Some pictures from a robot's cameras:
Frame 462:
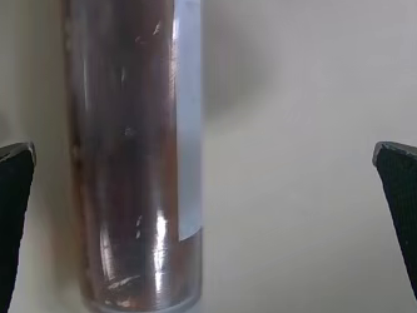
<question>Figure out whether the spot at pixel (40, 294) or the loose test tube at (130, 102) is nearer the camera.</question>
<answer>The loose test tube at (130, 102).</answer>
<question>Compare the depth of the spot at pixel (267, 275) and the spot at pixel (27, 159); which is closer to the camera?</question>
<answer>The spot at pixel (27, 159).</answer>
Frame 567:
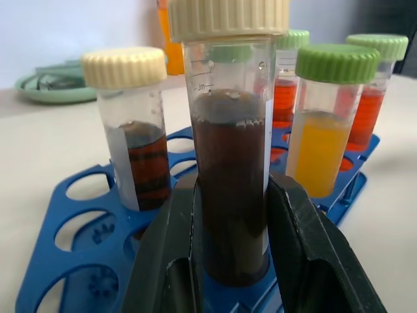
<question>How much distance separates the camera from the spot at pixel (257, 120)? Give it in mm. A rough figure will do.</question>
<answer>75 millimeters.</answer>
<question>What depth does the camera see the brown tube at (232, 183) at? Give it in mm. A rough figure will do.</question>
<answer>79 millimeters.</answer>
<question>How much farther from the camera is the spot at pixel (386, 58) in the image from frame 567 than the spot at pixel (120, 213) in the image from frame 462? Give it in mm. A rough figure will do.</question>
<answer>59 millimeters.</answer>
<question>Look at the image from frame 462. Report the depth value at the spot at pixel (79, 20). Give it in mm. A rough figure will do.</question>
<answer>91 millimeters.</answer>
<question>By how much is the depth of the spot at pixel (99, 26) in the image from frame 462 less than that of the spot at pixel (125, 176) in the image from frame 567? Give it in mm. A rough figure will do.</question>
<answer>32 millimeters.</answer>
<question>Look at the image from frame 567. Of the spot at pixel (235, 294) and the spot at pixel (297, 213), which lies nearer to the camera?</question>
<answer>The spot at pixel (297, 213).</answer>
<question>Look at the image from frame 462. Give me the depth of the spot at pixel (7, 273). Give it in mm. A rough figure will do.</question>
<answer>85 millimeters.</answer>
